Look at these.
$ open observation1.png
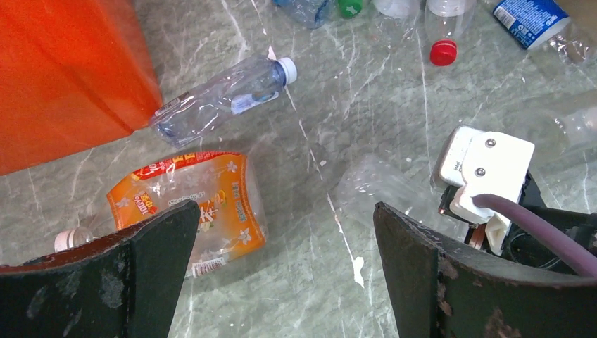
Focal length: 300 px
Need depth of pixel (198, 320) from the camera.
32.0 cm.
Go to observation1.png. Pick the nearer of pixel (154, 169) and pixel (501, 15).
Pixel (154, 169), I think.
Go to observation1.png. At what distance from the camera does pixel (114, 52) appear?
Looks like 24.8 cm.
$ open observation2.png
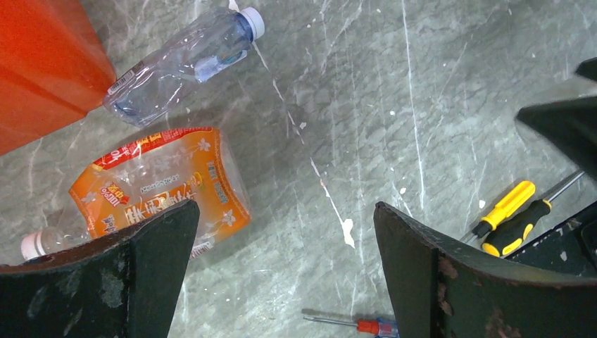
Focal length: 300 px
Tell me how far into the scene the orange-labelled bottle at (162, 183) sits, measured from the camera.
The orange-labelled bottle at (162, 183) sits about 27.6 cm away.
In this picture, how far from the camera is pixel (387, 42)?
The depth is 37.6 cm.
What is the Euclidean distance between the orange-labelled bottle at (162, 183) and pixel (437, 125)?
approx 32.0 cm
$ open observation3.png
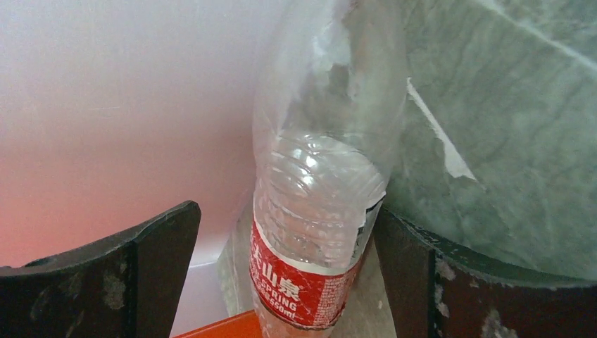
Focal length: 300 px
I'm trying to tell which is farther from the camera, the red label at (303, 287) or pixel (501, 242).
Probably the red label at (303, 287).
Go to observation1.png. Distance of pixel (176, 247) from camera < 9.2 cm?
nope
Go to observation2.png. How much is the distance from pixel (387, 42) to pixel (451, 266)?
Roughly 35.9 cm in a straight line.
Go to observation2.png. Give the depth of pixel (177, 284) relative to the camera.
Close to 12.5 cm.
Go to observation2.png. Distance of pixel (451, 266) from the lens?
Its depth is about 7.6 cm.
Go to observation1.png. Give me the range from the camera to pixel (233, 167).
The camera is 29.5 cm from pixel (233, 167).
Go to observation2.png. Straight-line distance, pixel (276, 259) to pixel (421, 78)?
About 28.1 cm.
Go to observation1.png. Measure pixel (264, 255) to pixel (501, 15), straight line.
Around 47.8 cm.
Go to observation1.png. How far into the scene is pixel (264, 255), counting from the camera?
Around 34.3 cm.
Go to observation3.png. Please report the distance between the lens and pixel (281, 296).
About 15.3 cm from the camera.
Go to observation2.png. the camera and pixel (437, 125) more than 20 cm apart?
yep
